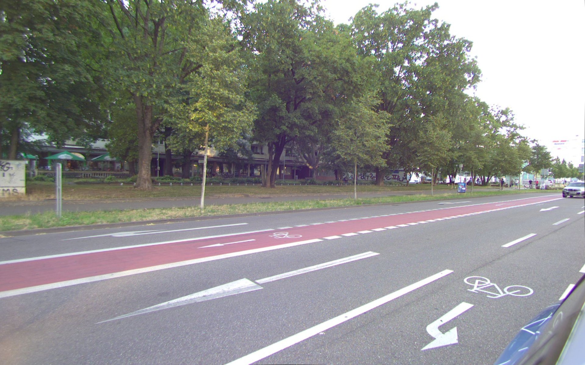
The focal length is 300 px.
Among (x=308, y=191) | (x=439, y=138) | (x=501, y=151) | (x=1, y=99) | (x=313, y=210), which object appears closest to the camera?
(x=1, y=99)

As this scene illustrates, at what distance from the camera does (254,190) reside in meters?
20.7

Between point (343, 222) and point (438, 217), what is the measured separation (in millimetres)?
4288

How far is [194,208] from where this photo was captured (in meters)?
12.5

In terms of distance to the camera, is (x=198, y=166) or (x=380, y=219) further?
(x=198, y=166)

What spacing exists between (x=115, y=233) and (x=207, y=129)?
5678 millimetres

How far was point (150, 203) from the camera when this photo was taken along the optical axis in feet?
45.7

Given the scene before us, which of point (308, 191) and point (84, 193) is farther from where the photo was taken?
point (308, 191)

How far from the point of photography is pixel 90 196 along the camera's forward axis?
14.1 meters

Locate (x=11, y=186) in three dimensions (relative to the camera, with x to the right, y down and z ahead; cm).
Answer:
(-1163, 31, 1267)

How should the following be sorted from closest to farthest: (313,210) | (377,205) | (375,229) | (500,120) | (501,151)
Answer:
1. (375,229)
2. (313,210)
3. (377,205)
4. (501,151)
5. (500,120)

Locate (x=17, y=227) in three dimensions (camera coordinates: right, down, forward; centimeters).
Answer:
(-705, 121, 785)

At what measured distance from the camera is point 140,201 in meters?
14.4

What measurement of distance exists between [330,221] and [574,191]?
3278cm

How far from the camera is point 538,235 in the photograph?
27.4 ft

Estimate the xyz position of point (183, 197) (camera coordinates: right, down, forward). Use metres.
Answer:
(-5.64, 0.95, 16.20)

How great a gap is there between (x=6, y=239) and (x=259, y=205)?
9241mm

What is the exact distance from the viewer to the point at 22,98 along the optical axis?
1020 centimetres

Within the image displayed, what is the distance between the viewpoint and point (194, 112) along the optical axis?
11960 mm

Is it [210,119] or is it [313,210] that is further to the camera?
[313,210]

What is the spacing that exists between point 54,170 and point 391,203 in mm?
35751

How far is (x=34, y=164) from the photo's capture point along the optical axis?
39.8 metres

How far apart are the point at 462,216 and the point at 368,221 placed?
4533 mm
